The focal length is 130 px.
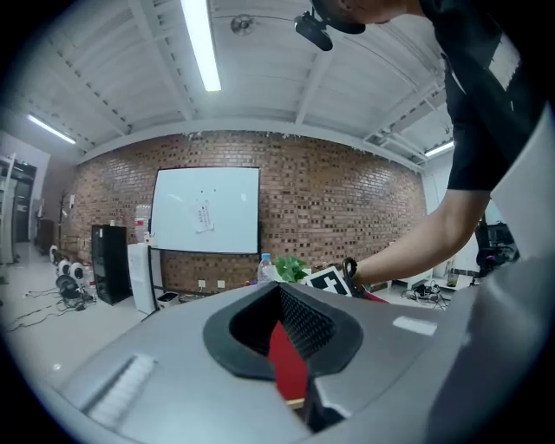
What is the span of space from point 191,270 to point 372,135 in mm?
3797

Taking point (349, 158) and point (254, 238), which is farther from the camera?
point (349, 158)

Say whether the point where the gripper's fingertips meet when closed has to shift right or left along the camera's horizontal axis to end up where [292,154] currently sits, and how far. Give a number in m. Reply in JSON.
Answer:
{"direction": "right", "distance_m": 0.221}

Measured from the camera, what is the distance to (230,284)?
1489 mm

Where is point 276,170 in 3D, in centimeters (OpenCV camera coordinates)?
(-0.7, -66.3, 169.5)

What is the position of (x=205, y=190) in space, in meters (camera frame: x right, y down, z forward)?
(-0.728, -0.301, 1.234)

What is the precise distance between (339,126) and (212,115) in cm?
225.5

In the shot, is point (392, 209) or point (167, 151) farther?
point (392, 209)

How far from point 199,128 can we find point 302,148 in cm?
158.9

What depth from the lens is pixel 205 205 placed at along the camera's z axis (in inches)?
48.07

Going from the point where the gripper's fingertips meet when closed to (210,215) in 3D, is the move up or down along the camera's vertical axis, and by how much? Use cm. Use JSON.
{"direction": "up", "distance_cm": 9.4}

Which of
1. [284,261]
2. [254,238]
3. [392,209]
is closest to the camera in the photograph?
[284,261]

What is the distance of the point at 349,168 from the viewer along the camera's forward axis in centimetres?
189.5

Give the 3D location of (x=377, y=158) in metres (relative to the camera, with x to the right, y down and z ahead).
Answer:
(1.982, -1.208, 2.057)

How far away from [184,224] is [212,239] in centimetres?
34.8

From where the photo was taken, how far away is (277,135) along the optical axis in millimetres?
1762

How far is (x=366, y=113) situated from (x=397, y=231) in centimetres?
220.4

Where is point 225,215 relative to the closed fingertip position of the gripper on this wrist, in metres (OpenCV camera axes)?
(-0.511, -0.094, 1.136)

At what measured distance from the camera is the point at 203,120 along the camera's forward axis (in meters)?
1.593

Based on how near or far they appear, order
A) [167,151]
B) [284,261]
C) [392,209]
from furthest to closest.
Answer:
[392,209] → [167,151] → [284,261]

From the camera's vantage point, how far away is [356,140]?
1972 millimetres

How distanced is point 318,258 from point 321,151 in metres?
1.609

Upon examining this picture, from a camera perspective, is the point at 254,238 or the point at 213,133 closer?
the point at 254,238

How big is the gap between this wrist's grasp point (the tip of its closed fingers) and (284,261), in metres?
0.503

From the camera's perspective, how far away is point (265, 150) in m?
1.704

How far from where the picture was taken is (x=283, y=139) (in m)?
1.767

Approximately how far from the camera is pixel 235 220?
1.256m
